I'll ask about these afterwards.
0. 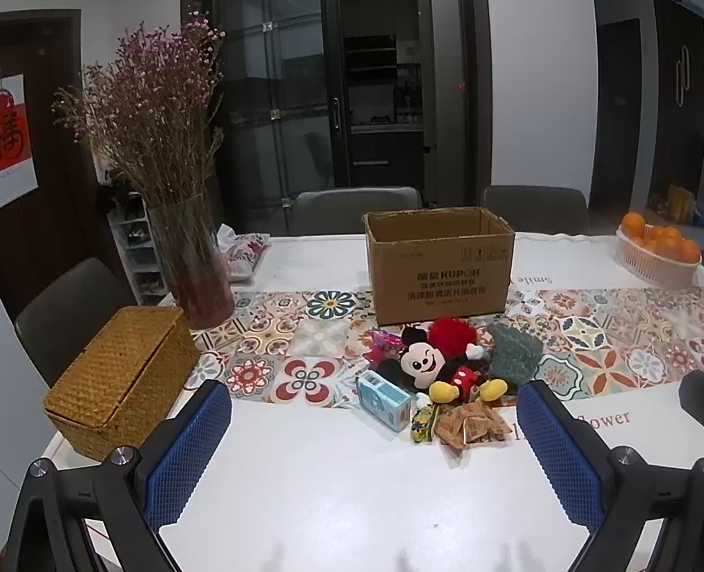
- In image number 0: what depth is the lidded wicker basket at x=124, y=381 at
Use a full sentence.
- Looking through the camera, the lidded wicker basket at x=124, y=381 is about 37.4 centimeters away.
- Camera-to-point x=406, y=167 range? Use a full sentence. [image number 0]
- The image puts point x=406, y=167 at a depth of 348.5 centimeters.
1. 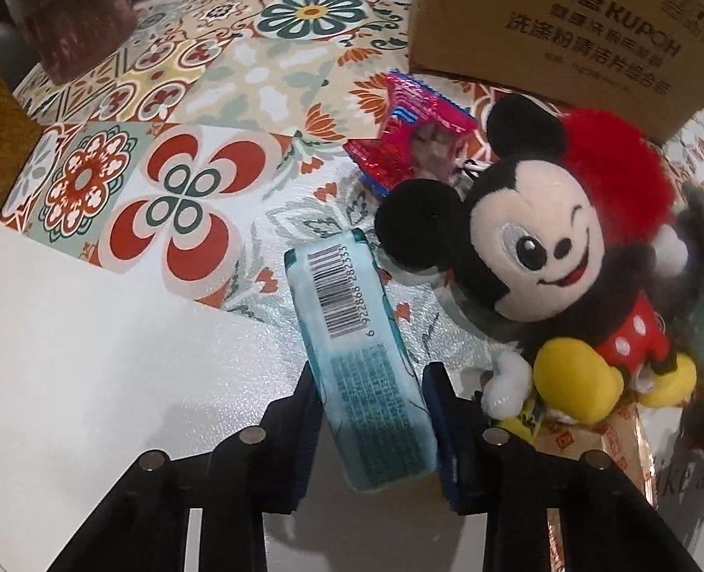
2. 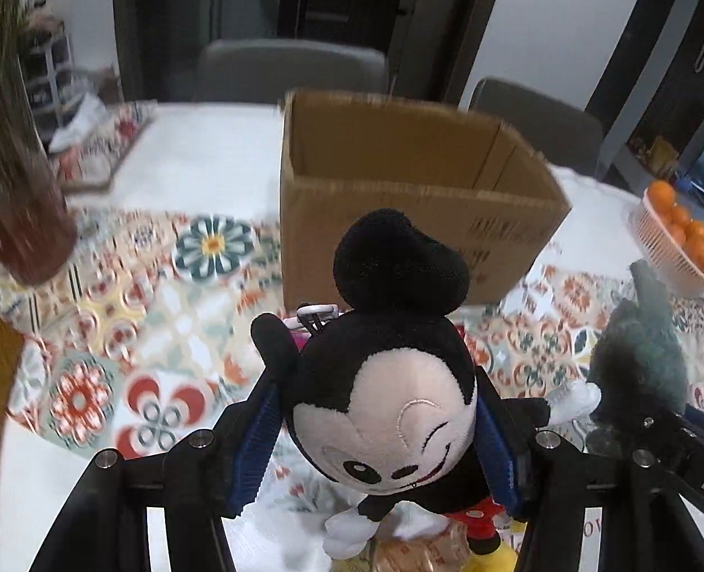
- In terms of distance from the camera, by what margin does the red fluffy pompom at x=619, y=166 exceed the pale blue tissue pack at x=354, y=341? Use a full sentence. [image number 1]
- The difference in camera distance, the red fluffy pompom at x=619, y=166 minus the pale blue tissue pack at x=354, y=341, is 2.1 centimeters.
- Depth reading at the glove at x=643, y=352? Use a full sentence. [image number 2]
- Judging by eye, the glove at x=643, y=352 is 10.9 centimeters from the camera.
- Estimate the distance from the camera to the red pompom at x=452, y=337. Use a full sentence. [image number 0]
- Relative to the camera, the red pompom at x=452, y=337 sits at a depth of 47.0 centimeters.
